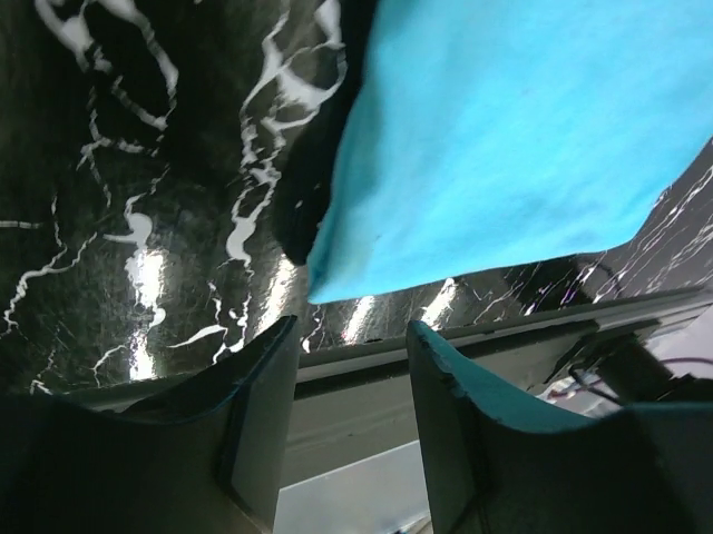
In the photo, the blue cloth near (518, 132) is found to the right of the gripper.
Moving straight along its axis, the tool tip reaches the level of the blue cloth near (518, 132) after seven centimetres.
